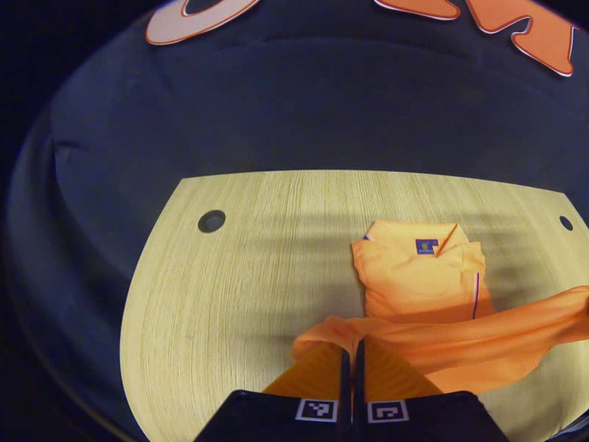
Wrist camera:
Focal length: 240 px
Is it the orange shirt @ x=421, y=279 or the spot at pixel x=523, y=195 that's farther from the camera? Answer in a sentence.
The spot at pixel x=523, y=195 lies farther out.
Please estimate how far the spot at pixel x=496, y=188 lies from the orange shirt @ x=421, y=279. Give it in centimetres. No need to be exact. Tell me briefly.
Estimated: 39 cm.
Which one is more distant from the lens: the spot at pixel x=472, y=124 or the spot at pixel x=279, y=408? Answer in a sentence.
I think the spot at pixel x=472, y=124.
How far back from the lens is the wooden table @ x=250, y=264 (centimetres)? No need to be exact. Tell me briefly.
Maybe 38 cm.
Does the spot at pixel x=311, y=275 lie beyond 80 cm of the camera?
no
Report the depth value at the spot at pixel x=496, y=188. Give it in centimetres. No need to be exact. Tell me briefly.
Estimated at 41 cm.
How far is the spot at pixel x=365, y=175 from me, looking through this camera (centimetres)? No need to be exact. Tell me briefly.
Around 49 cm.
